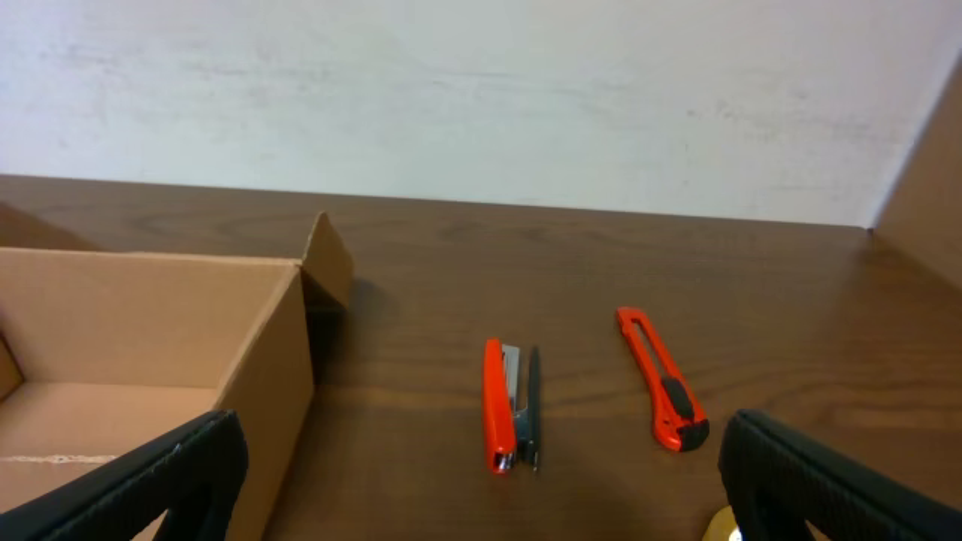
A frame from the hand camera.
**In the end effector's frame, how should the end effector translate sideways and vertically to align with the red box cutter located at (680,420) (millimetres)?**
The gripper should go 130 mm right and 148 mm down.

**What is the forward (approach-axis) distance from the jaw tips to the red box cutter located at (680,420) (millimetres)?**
Something like 174 mm.

